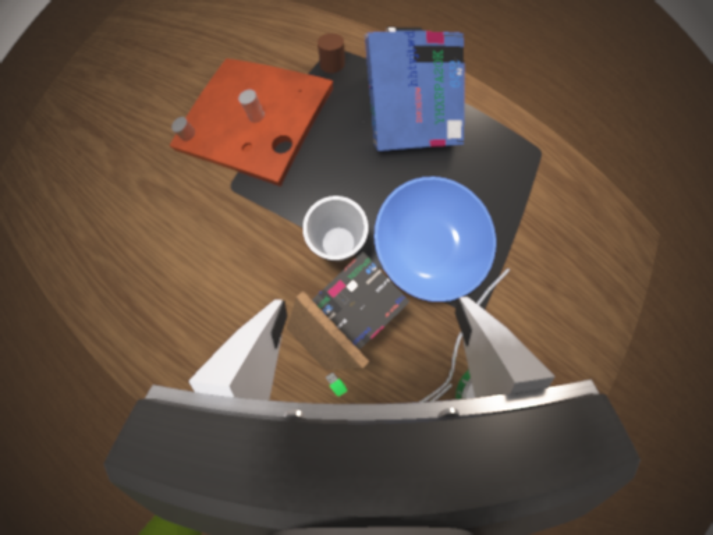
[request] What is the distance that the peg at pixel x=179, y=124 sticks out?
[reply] about 33 mm
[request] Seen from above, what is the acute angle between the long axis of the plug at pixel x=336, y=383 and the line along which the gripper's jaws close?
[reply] about 56 degrees
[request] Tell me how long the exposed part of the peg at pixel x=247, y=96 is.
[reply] about 52 mm
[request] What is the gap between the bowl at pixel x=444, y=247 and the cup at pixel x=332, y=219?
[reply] about 16 mm
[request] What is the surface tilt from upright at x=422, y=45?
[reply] about 47 degrees
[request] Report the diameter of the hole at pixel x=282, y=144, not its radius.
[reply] about 31 mm
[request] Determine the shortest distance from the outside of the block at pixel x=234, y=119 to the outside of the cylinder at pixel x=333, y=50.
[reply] about 30 mm
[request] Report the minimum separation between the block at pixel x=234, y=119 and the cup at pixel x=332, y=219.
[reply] about 91 mm
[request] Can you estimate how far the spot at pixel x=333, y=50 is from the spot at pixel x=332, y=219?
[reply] about 270 mm
